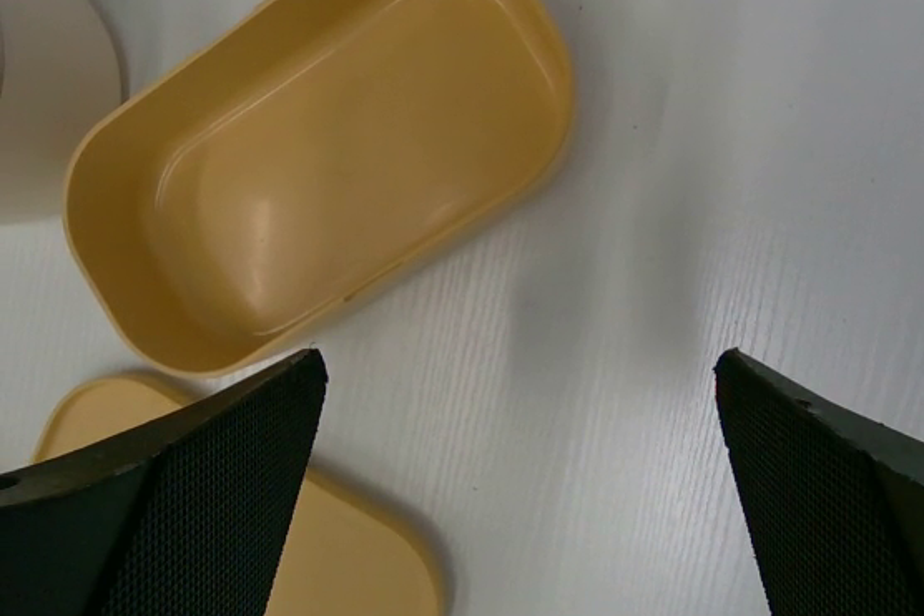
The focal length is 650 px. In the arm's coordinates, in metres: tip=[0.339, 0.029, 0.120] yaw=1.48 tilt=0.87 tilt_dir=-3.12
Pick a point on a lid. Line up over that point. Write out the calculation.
Lid: pixel (356, 600)
Spot straight below the gripper: (553, 324)
Gap right in the image ≈ -0.080 m
Gap up in the image ≈ -0.115 m
Image right, in the arm's axes = (cos(yaw), sin(yaw)) = (cos(1.48), sin(1.48)) = (0.091, 0.996)
Image up, in the arm's axes = (-sin(yaw), cos(yaw)) = (-0.996, 0.091)
Move = gap right * image right + gap up * image up = -0.080 * (0.091, 0.996) + (-0.115) * (-0.996, 0.091) = (0.107, -0.090) m
New position = tip + move = (0.339, 0.029) + (0.107, -0.090) = (0.446, -0.061) m
Length of the move = sqrt(0.107^2 + (-0.090)^2) = 0.140 m
Lined up already (within 0.02 m)? 0.140 >= 0.02, so no
